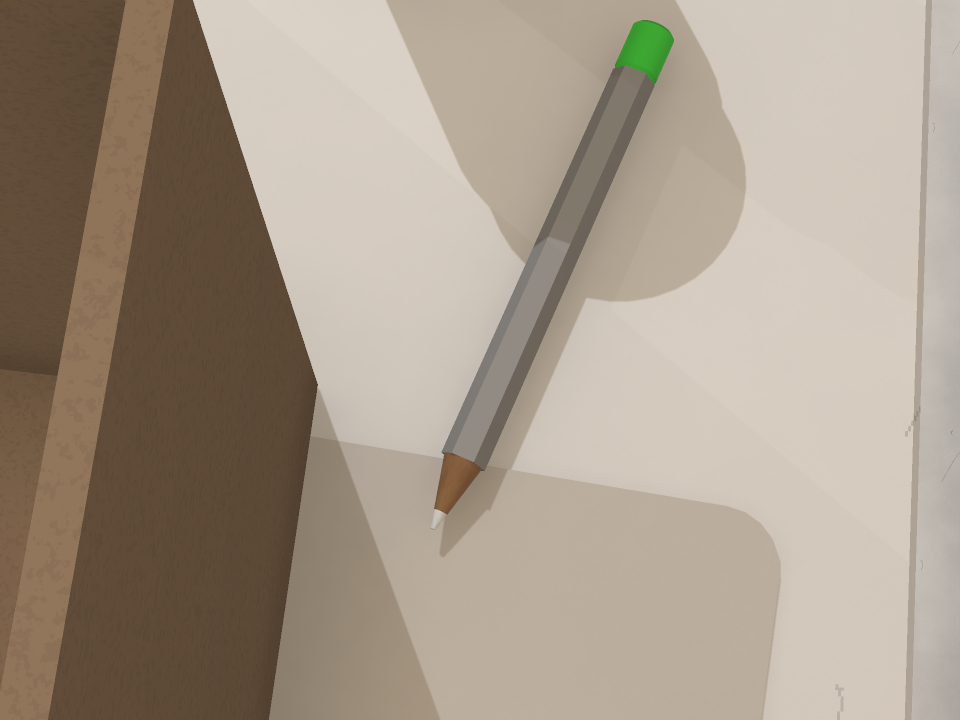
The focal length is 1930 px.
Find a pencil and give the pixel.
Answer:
(551, 263)

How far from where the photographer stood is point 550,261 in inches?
17.82

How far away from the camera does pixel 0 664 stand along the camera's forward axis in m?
0.44

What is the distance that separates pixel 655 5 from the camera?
1.580ft

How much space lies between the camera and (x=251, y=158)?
471mm

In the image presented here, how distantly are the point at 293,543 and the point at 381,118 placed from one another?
0.11 metres

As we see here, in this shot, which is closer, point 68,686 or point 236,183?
point 68,686

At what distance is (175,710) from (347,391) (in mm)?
159

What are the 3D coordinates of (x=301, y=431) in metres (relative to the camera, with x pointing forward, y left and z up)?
(0.433, 0.040, -0.016)

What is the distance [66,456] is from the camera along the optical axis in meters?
0.23

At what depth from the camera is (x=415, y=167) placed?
18.52 inches

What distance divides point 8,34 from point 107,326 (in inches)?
1.99

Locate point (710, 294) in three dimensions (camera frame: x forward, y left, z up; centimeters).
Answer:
(46.3, -5.5, 1.6)

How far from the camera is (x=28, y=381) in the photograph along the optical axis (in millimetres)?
452

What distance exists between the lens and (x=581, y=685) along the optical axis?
43.8cm

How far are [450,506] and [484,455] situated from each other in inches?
0.56

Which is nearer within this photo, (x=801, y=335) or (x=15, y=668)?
(x=15, y=668)

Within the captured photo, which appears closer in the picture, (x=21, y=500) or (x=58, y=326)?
(x=58, y=326)
